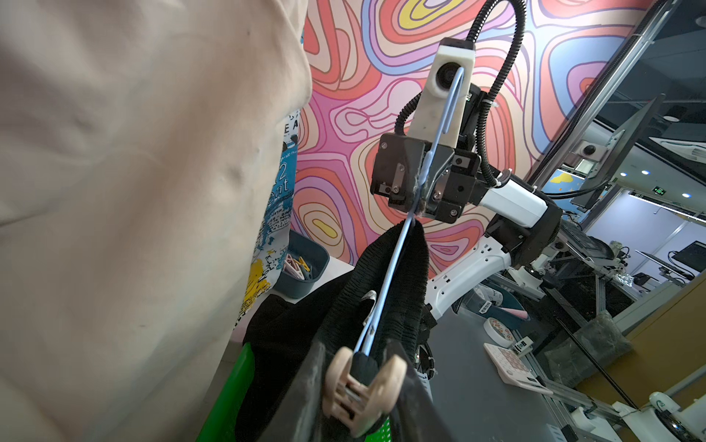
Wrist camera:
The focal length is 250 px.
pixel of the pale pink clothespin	x=362, y=389
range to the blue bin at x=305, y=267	654 millimeters.
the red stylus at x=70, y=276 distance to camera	Not in frame.
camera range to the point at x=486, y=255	504 millimeters.
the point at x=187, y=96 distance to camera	103 millimeters.
